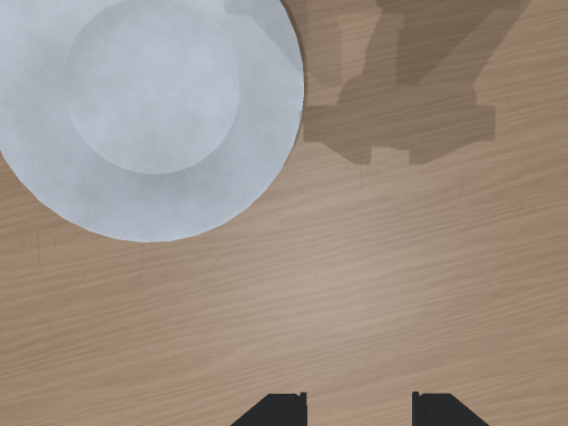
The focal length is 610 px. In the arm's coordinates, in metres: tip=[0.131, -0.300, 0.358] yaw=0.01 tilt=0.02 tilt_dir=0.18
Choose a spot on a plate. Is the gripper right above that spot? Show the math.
Plate: at (143, 79)
Where the gripper would land: (349, 236)
Offset right in the picture ≈ -0.128 m
Offset up in the picture ≈ 0.098 m
Picture right, in the arm's axes = (cos(yaw), sin(yaw)) = (cos(0.01), sin(0.01)) = (1.000, 0.010)
Picture up, in the arm's axes = (-sin(yaw), cos(yaw)) = (-0.010, 1.000)
Move = offset right × picture right + offset up × picture up = -0.128 × (1.000, 0.010) + 0.098 × (-0.010, 1.000) = (-0.129, 0.097) m
Target = tip + move = (0.131, -0.300) + (-0.129, 0.097) = (0.002, -0.203) m
Length of the move = √((-0.129)² + 0.097²) = 0.161 m
Lined up (within 0.02 m)? 0.161 ≥ 0.02, so no
